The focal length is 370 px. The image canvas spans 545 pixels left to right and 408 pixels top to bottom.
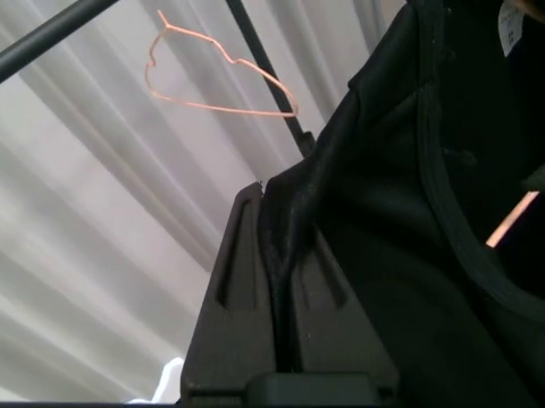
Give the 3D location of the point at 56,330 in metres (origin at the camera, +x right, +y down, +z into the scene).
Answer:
(-0.620, 0.365, 0.990)

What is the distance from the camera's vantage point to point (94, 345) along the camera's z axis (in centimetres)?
108.0

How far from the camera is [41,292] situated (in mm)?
938

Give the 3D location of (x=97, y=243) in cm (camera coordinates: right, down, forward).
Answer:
(-50.3, 11.3, 100.7)

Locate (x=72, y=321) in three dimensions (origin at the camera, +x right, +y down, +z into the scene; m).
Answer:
(-0.586, 0.345, 1.016)

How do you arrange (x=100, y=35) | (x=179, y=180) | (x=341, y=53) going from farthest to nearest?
(x=341, y=53)
(x=179, y=180)
(x=100, y=35)

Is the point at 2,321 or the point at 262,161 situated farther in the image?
the point at 262,161

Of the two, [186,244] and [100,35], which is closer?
[100,35]

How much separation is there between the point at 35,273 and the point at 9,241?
0.114m

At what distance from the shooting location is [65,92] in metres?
0.851

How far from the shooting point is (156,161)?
1.068 meters

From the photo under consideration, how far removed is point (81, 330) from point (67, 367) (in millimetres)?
130

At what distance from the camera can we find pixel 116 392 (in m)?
1.177

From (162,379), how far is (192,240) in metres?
0.510

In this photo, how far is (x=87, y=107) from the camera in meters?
0.898

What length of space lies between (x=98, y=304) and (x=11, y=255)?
292 millimetres

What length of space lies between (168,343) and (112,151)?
0.704m

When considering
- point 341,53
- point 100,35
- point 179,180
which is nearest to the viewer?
point 100,35

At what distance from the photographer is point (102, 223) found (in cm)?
100.6

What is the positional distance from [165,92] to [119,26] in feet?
0.666

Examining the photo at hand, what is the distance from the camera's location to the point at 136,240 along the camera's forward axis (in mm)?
1092

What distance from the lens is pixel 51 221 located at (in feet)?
2.977
